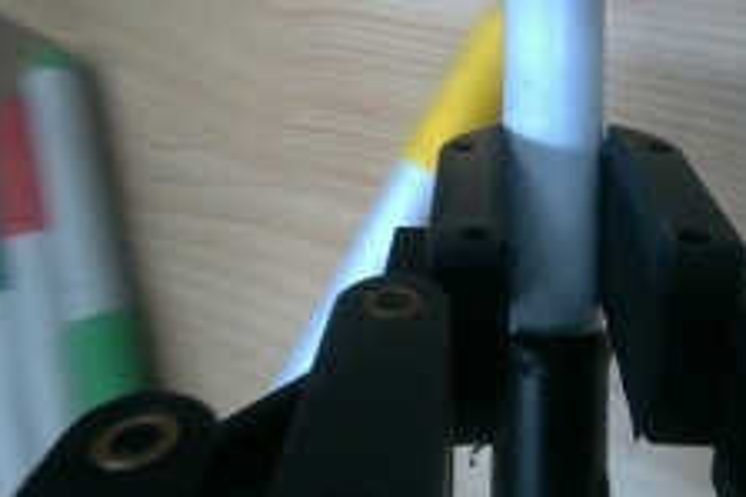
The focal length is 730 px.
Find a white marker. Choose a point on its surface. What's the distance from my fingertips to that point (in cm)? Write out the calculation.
Where the fingertips would meet: pixel (539, 201), depth ≈ 11.2 cm
White marker: pixel (554, 68), depth ≈ 10.0 cm
Ahead = object depth - fingertip depth = 10.0 - 11.2 = -1.2 cm
Right of the fingertips ≈ 0.1 cm
Down from the fingertips ≈ -1.9 cm
Total distance = √(ahead² + right² + down²) = √((-1.2)² + 0.1² + (-1.9)²) = 2.2 cm
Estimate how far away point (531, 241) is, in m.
0.097
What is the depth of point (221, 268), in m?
0.211
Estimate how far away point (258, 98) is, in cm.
21.6
